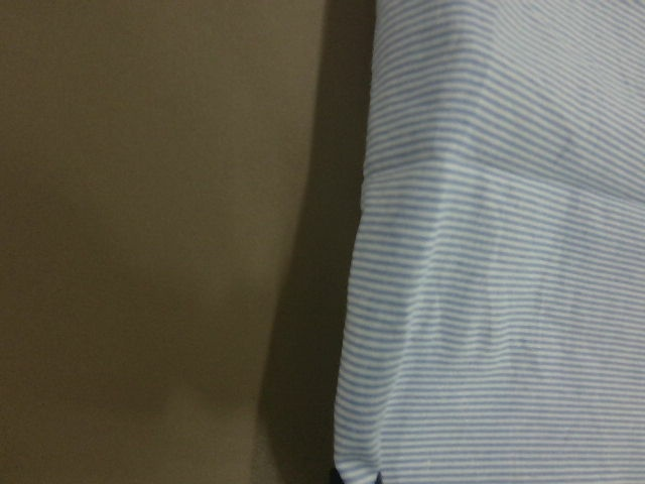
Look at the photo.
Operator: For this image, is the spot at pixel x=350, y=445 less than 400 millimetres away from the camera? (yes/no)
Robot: Yes.
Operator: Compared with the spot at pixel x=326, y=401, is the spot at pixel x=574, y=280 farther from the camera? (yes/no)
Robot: Yes.
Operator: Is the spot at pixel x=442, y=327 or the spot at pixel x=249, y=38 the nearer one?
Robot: spot at pixel x=249, y=38
